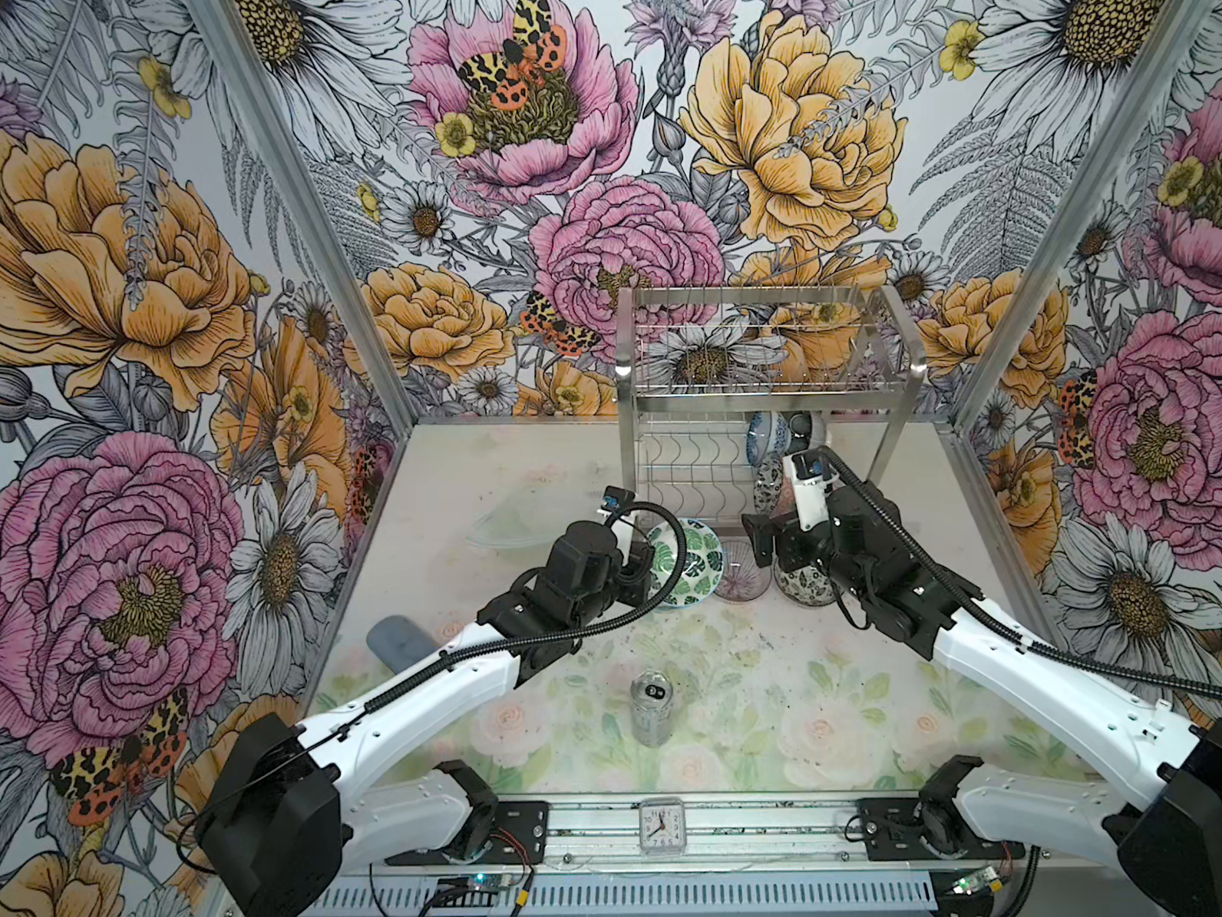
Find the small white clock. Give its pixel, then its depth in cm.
(662, 822), 74.3 cm
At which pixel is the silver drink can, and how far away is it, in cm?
(652, 691), 72.8 cm
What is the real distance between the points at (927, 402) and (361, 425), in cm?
115.1
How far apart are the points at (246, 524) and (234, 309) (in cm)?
28.3
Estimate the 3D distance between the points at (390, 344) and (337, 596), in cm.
47.2
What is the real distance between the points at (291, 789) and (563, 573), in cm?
27.8
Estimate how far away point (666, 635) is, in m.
0.93
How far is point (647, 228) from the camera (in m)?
0.95
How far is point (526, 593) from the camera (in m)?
0.63
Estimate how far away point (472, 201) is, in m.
0.91
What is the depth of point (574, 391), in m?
1.21
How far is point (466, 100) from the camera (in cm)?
80.8
